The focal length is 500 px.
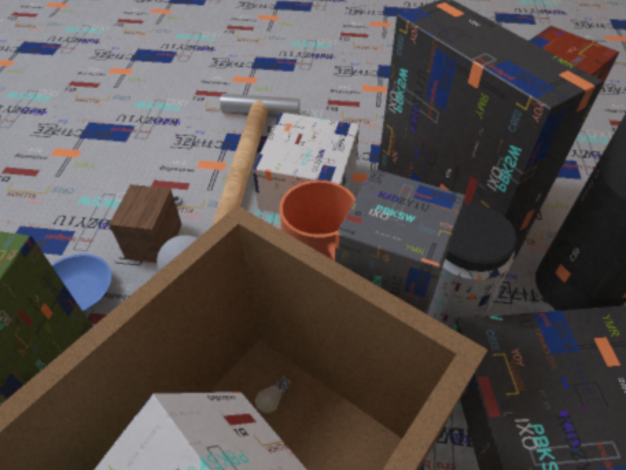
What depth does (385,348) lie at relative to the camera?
0.34 meters

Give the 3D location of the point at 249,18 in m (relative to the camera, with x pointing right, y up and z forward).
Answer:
(-0.115, 0.387, 0.920)

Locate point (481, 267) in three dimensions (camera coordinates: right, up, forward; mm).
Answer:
(138, -27, 407)

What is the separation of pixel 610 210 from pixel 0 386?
0.47 m

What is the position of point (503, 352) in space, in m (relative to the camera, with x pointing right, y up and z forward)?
(0.162, -0.100, 0.420)

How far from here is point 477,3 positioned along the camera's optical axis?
0.95 m

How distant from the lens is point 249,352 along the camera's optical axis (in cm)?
47.5

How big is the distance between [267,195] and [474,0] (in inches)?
25.62

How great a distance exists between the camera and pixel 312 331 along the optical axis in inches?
15.64

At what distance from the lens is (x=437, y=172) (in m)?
0.51

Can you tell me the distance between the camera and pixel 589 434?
0.37 meters

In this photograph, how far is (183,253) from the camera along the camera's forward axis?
341 millimetres

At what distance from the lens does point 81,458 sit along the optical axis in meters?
0.33

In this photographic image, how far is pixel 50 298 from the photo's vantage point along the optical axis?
36.8 centimetres
